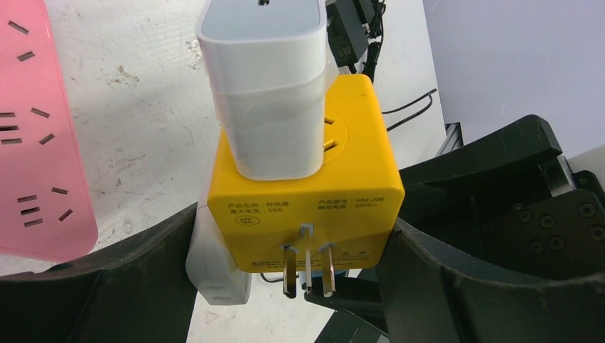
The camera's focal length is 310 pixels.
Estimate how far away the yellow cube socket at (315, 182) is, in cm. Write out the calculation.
True span ≈ 6.0 cm
Edge pixels: (212, 213), (394, 160)
Span in the image = √((394 − 212)² + (213 − 160)²) = 190 px
Distance = focal length × true span / span in the image = 310 × 6.0 / 190 = 9.8 cm
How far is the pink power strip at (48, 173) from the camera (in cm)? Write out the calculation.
True span ≈ 12.8 cm
Edge pixels: (48, 18), (48, 259)
Span in the image = 259 − 18 = 241 px
Distance = focal length × true span / span in the image = 310 × 12.8 / 241 = 16.5 cm
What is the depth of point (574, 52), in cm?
55.7
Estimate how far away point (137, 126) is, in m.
0.22
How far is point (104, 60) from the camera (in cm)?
20.6
